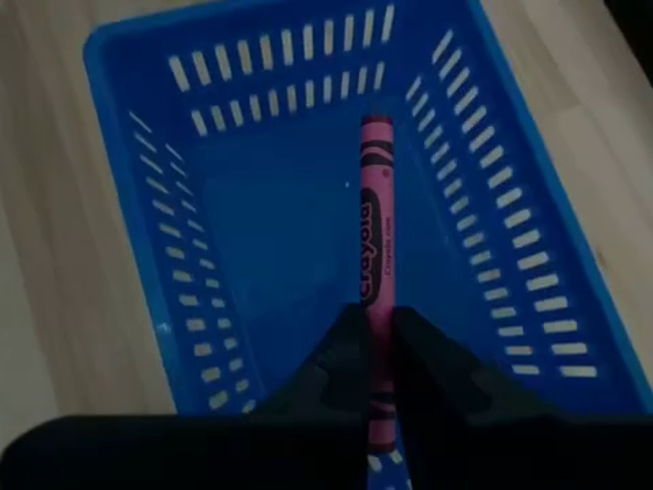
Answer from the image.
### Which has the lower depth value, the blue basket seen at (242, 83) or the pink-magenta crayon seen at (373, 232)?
the pink-magenta crayon

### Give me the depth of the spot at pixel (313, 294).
about 16.6 cm

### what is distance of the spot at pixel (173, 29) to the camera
about 12.4 cm

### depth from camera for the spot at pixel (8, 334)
about 15.6 cm

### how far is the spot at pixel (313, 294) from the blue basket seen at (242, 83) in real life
about 7.8 cm

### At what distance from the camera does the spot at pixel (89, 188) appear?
about 16.9 cm

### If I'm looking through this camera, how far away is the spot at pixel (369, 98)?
about 18.0 cm

